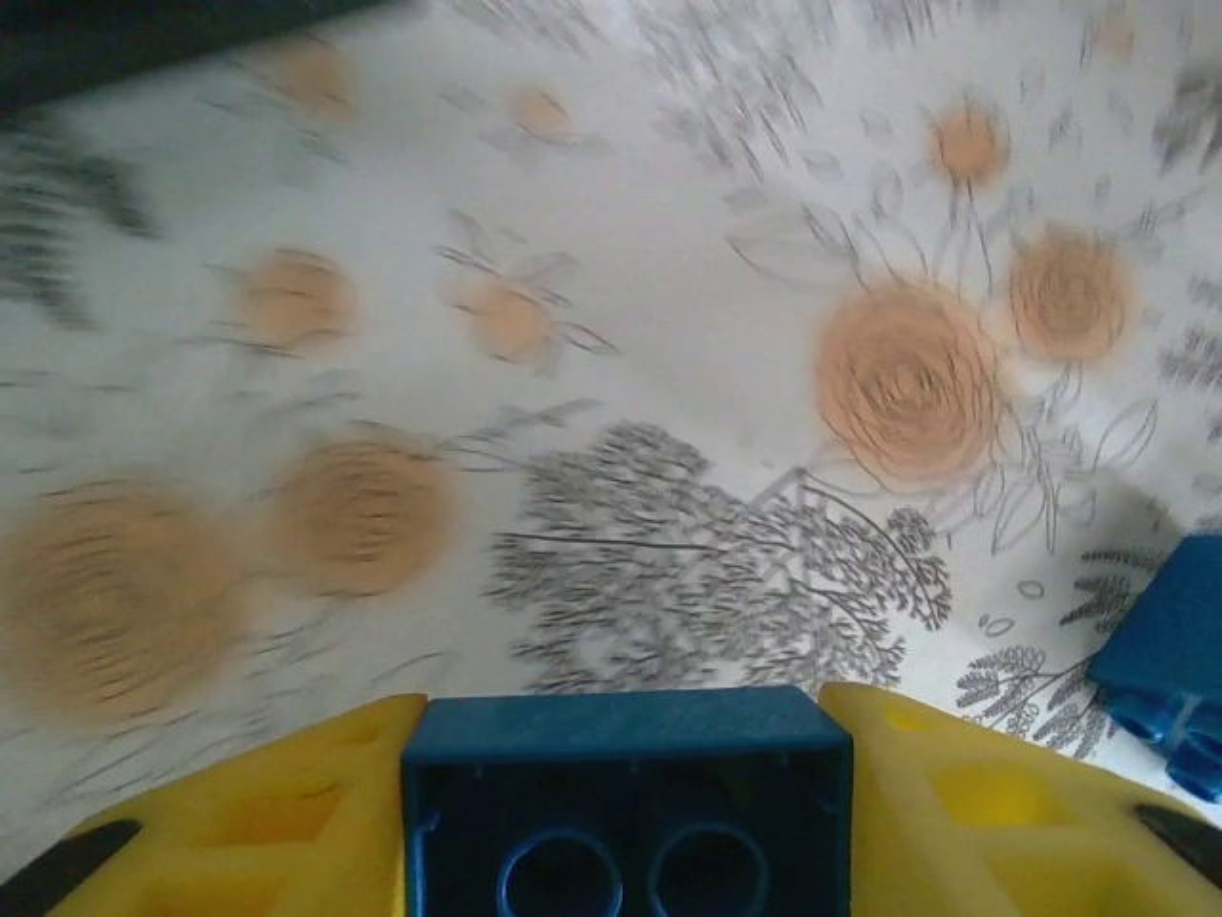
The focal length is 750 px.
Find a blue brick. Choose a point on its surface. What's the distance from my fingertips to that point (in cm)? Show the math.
Where the fingertips would meet: pixel (631, 732), depth: about 9.4 cm
Blue brick: pixel (627, 774), depth: about 7.6 cm
Ahead = object depth - fingertip depth = 7.6 - 9.4 = -1.8 cm
Right of the fingertips: about -0.1 cm
Down from the fingertips: about -0.2 cm
Straight-line distance = sqrt(ahead^2 + right^2 + down^2) = sqrt((-1.8)^2 + (-0.1)^2 + (-0.2)^2) = 1.8 cm
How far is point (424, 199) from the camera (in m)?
0.136
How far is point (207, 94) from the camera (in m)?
0.132
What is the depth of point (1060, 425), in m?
0.150
